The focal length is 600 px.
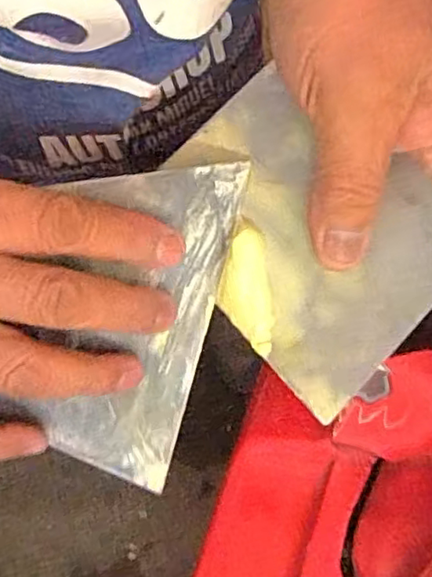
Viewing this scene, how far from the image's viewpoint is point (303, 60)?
19.9 centimetres

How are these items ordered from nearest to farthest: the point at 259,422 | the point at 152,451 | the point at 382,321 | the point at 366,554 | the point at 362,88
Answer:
the point at 362,88 < the point at 382,321 < the point at 152,451 < the point at 366,554 < the point at 259,422

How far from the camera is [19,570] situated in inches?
41.62

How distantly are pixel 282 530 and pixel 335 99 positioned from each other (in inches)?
9.30

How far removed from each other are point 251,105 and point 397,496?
20.9cm

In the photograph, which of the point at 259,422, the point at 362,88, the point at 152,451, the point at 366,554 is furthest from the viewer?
the point at 259,422

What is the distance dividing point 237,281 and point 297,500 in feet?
0.519

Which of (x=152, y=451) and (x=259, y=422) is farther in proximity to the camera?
(x=259, y=422)

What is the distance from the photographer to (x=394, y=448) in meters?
0.312

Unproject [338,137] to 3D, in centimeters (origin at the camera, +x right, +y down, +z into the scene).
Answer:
(3.9, -4.8, 19.9)

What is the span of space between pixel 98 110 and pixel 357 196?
0.373ft

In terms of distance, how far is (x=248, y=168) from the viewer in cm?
23.8

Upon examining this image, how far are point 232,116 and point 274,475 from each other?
20.5 cm

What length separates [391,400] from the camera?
0.942ft

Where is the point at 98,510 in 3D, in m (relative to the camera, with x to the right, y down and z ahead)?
(-0.224, 0.423, 1.103)

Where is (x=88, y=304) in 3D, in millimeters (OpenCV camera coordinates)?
(-44, 6, 206)

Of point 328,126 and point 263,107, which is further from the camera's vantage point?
point 263,107

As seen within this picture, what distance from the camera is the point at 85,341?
23.6cm

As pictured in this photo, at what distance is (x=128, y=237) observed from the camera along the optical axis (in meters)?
0.215

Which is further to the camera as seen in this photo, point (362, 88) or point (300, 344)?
point (300, 344)

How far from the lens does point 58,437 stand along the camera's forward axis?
0.800 ft

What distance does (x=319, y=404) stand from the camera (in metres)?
0.232

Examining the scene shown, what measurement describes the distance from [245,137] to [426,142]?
6.9cm
